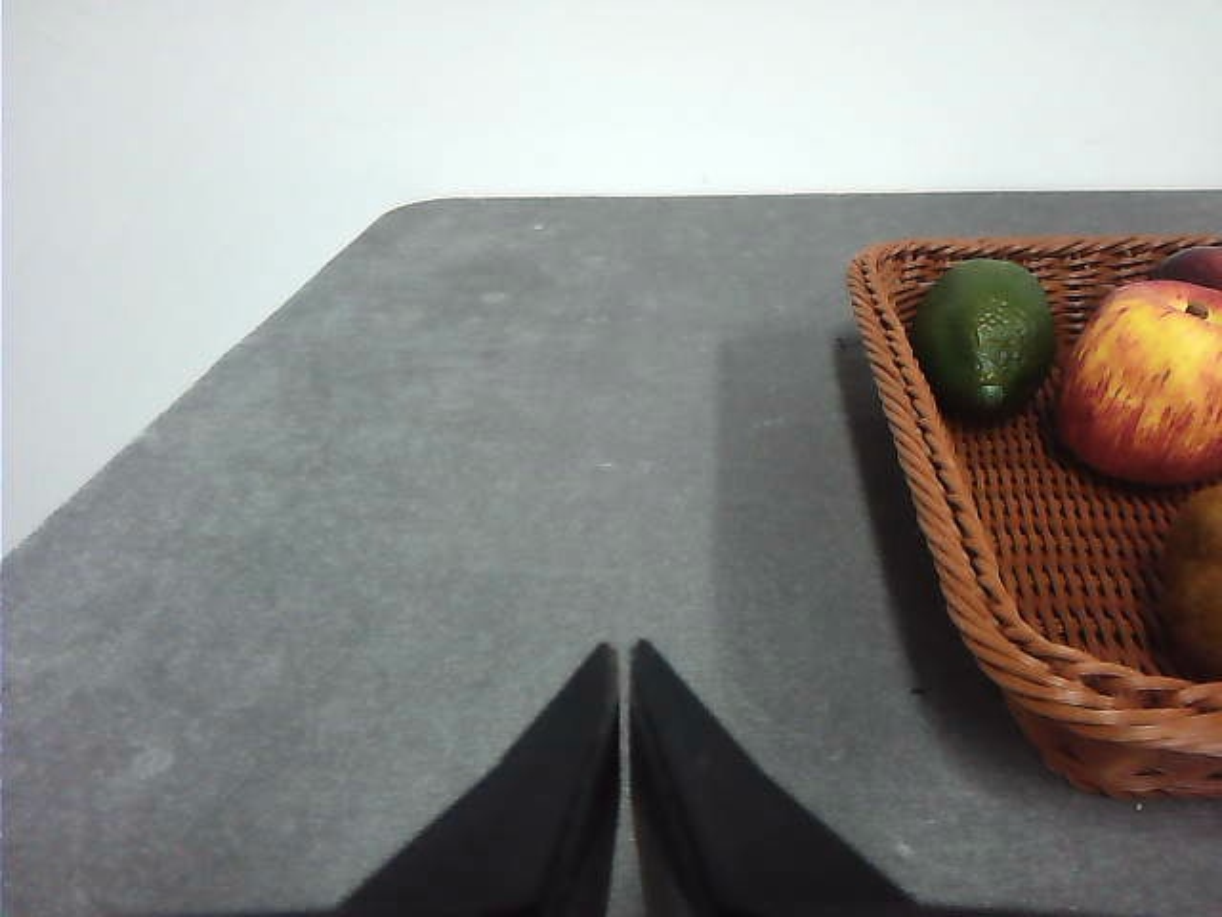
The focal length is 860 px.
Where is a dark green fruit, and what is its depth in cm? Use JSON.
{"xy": [982, 333], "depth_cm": 34.8}
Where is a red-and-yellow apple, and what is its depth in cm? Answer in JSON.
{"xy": [1144, 377], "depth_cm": 29.7}
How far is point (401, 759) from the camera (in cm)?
25.0
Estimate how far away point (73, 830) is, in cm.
23.4
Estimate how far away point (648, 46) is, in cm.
64.6
